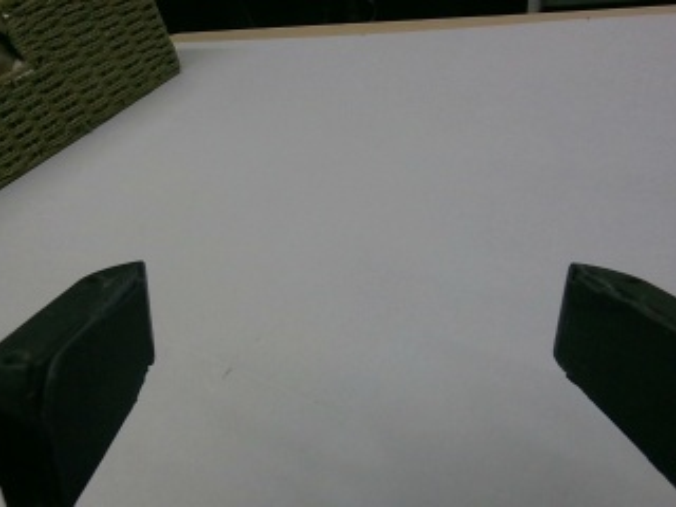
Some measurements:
From where the camera is, is the spot at x=231, y=55 the more distant one compared to the spot at x=68, y=360? Return a boolean.

true

Distance from the spot at x=68, y=360 to the spot at x=205, y=470? Use inches.

4.8 in

From this vantage point, how far off is the spot at x=178, y=362? Use inches.

7.9 in

Estimate the camera's range to the spot at x=201, y=218. Use inches.

11.0 in

From where the camera stands, is the spot at x=39, y=279 or the spot at x=205, y=470 closer?

the spot at x=205, y=470

